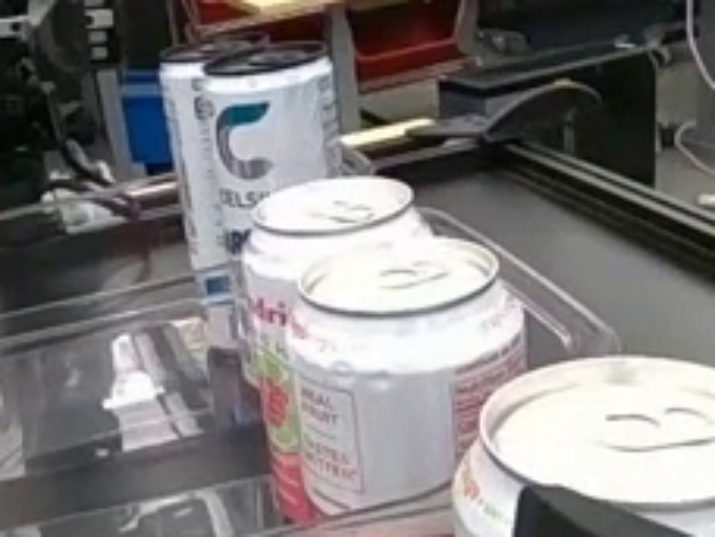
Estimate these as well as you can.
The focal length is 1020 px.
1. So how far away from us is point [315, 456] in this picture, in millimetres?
304 mm
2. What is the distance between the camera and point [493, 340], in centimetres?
28.8 cm
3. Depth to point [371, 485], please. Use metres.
0.291 m
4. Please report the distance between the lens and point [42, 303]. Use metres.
0.637 m
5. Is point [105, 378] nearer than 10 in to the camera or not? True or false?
false
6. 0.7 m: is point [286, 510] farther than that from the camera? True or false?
false
